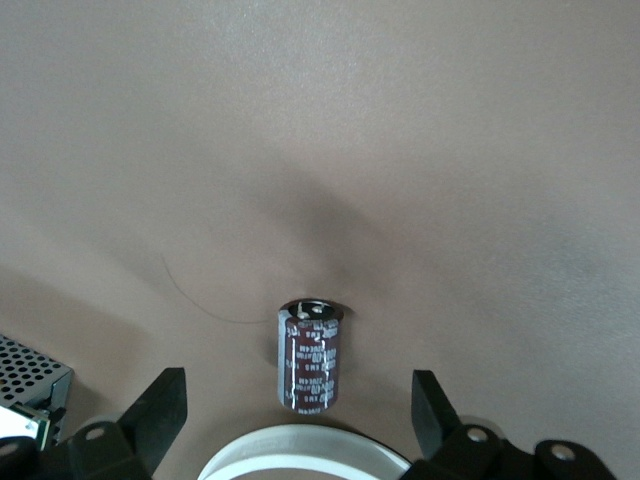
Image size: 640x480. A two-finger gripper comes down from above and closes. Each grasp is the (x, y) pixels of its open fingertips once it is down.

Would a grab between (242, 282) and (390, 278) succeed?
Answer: No

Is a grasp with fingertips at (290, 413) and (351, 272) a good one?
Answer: Yes

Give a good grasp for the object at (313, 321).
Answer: [[265, 342], [364, 351]]

